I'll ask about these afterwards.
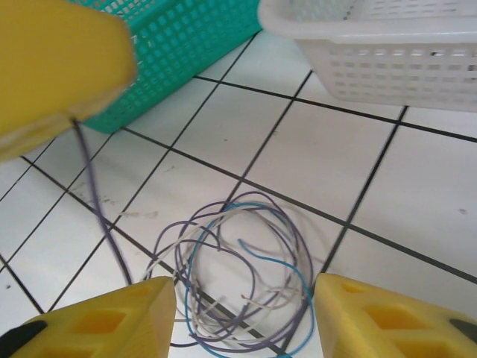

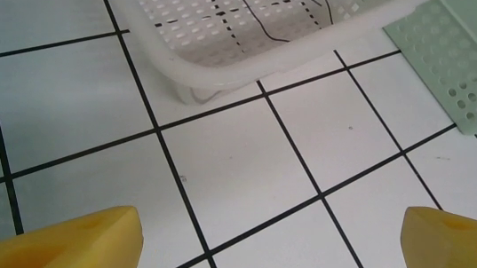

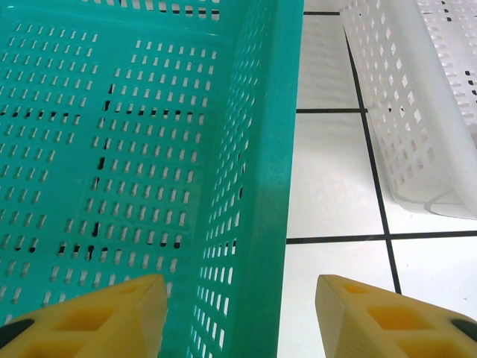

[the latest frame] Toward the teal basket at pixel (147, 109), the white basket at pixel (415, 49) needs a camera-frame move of 5.6in to the left, 0.1in down and 3.9in forward.
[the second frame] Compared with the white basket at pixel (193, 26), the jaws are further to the right in the image.
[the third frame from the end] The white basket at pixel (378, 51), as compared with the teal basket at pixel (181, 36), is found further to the right in the image.
